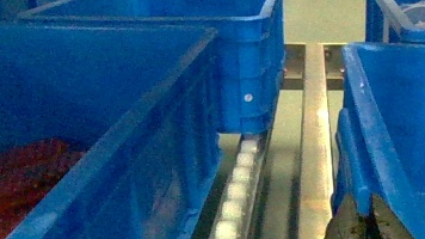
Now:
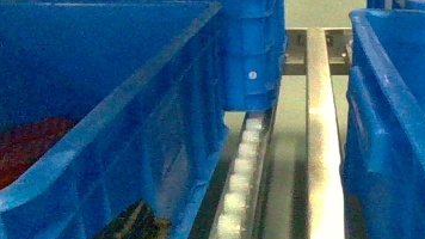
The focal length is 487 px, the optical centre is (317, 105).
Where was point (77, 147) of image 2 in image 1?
[58, 210]
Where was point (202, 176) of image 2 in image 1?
[194, 205]
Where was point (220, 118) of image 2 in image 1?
[214, 143]
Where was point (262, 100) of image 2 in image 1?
[257, 123]
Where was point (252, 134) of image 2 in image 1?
[246, 157]
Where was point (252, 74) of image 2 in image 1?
[248, 97]
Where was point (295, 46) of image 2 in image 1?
[294, 60]
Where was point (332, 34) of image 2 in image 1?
[331, 48]
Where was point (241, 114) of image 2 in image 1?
[237, 136]
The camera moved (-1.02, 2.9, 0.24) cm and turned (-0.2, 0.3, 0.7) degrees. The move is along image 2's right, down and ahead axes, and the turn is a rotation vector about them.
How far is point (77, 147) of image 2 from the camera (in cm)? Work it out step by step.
In image 1: (58, 210)
Lens distortion: small
With the camera's turn undone = (58, 210) rotated by (0.2, -0.3, -0.7) degrees = (56, 212)
Parallax in y = 212 - 147 = 65 px
Pixels from centre = 212 - 105 = 107 px
Depth = (focal length * move down - pixels from centre * move ahead) / parallax = (487 * 2.9 - 107 * 0.24) / 65 = (1412.3 - 25.68) / 65 = 1386.62 / 65 = 21.3 cm
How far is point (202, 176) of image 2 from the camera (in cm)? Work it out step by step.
In image 1: (194, 205)
Lens distortion: small
With the camera's turn undone = (194, 205) rotated by (0.2, -0.3, -0.7) degrees = (193, 205)
Parallax in y = 205 - 176 = 29 px
Pixels from centre = 205 - 105 = 100 px
Depth = (focal length * move down - pixels from centre * move ahead) / parallax = (487 * 2.9 - 100 * 0.24) / 29 = (1412.3 - 24) / 29 = 1388.3 / 29 = 47.9 cm
